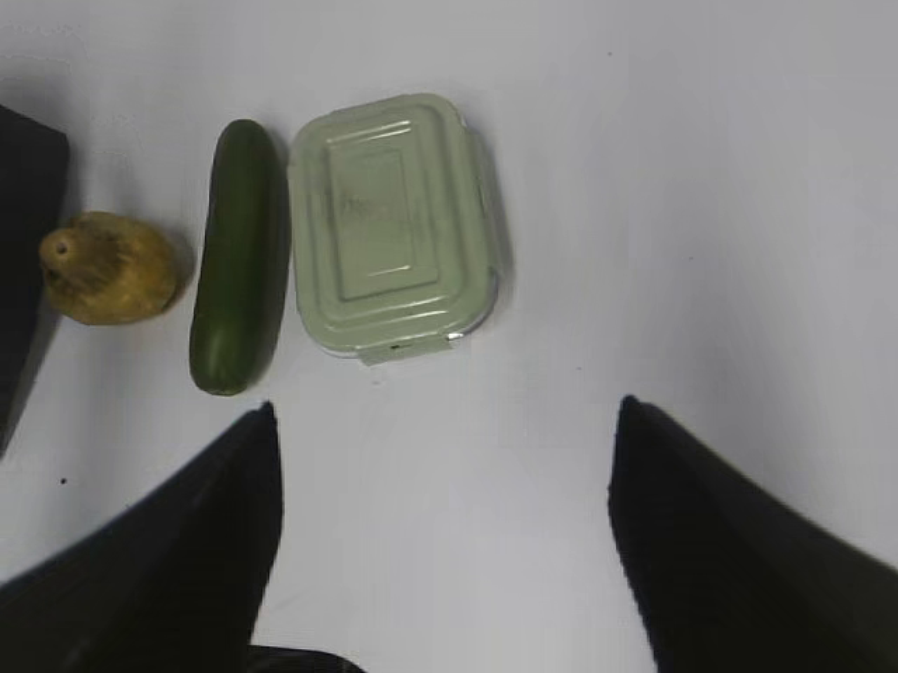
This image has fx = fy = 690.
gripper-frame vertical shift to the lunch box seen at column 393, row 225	3.2 centimetres down
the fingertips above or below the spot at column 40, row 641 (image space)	above
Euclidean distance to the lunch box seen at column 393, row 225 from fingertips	24.2 centimetres
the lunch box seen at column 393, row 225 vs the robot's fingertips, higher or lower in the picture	higher
